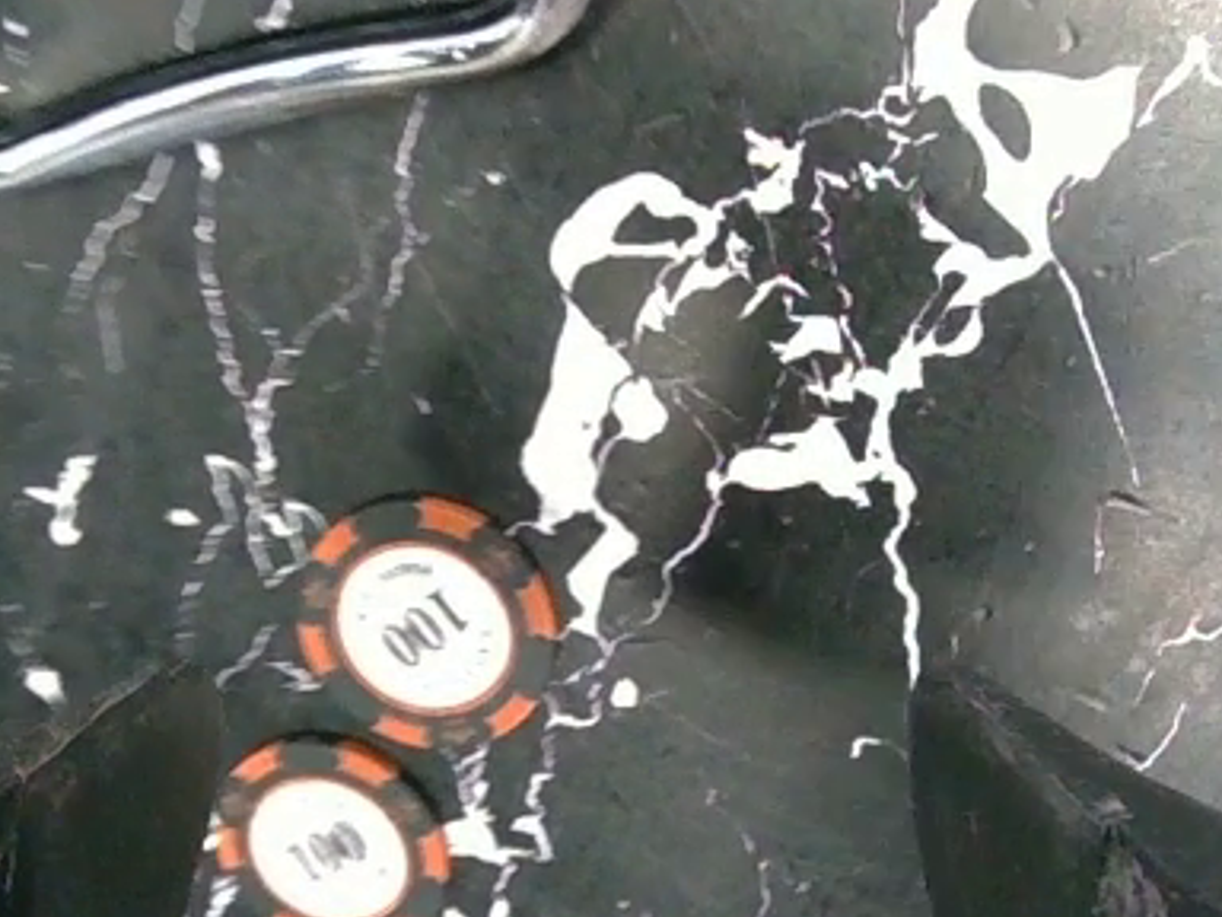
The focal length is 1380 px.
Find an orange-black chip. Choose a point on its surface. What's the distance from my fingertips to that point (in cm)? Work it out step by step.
Where the fingertips would meet: at (552, 697), depth ≈ 14.9 cm
Orange-black chip: at (431, 622), depth ≈ 20.3 cm
Ahead = object depth − fingertip depth = 20.3 − 14.9 = 5.4 cm
Right of the fingertips ≈ -2.1 cm
Down from the fingertips ≈ -0.4 cm
Straight-line distance = √(ahead² + right² + down²) = √(5.4² + (-2.1)² + (-0.4)²) = 5.8 cm
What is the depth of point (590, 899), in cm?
21.9
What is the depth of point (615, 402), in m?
0.19
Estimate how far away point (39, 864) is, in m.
0.10
